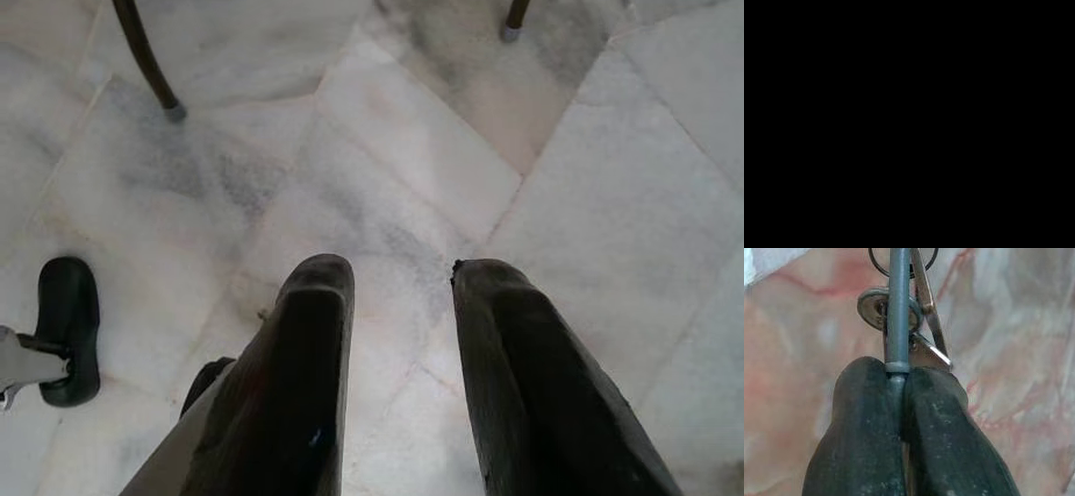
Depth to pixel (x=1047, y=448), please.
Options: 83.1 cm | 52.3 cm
52.3 cm
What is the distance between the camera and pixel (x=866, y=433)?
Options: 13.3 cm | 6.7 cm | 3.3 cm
6.7 cm
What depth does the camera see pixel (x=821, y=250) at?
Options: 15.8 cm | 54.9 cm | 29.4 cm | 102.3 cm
15.8 cm
